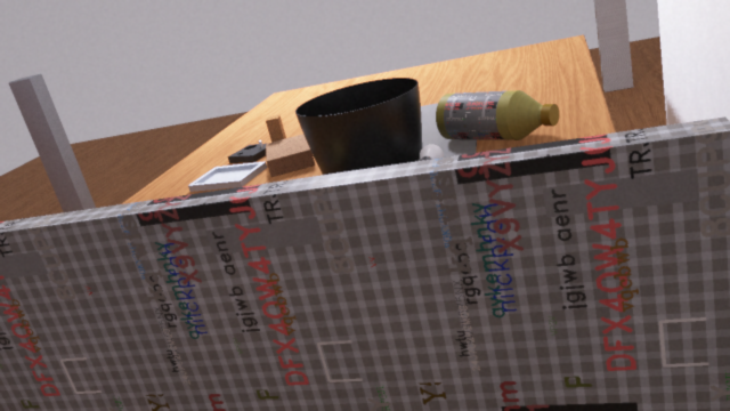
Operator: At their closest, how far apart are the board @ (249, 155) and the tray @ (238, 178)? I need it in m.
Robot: 0.04
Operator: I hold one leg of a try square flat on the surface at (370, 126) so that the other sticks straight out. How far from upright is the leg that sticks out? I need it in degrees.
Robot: 83
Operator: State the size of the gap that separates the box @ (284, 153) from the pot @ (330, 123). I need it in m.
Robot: 0.03
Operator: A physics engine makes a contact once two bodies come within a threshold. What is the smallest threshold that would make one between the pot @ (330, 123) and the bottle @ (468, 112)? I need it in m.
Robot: 0.02
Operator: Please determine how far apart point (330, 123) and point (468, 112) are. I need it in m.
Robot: 0.20
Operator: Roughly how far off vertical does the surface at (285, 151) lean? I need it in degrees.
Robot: 88
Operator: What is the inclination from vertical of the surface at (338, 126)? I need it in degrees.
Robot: 6
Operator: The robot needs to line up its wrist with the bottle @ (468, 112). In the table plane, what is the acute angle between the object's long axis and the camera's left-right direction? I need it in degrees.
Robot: 41
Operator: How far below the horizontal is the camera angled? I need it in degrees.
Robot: 21
